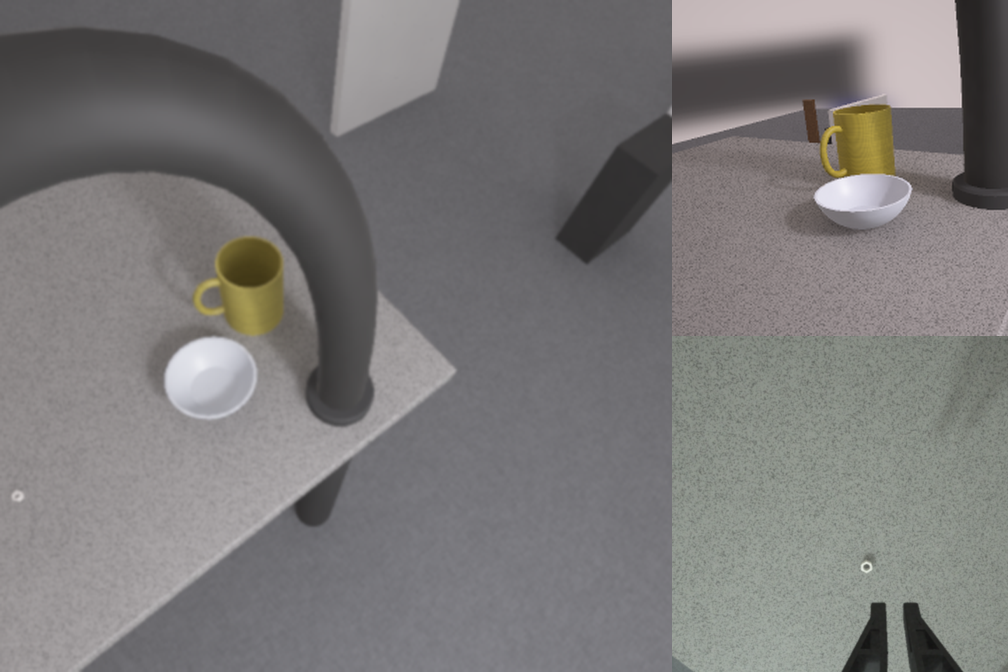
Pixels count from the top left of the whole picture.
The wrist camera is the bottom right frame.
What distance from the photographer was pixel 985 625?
24.3 centimetres

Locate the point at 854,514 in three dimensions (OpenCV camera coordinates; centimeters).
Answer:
(1.4, 1.0, 23.5)

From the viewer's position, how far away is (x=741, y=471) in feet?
0.77

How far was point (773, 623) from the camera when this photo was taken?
0.835 feet

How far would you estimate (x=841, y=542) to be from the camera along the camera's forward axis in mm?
239

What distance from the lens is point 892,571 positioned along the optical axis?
0.789 ft

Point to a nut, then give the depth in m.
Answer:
(866,569), 0.239 m

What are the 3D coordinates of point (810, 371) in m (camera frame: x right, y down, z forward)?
(-0.023, -0.110, 0.221)

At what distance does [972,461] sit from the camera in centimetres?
22.1

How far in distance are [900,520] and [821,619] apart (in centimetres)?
12.3

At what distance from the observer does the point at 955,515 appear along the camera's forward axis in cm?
22.9

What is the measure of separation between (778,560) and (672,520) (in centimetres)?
9.5

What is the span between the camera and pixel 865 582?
244mm
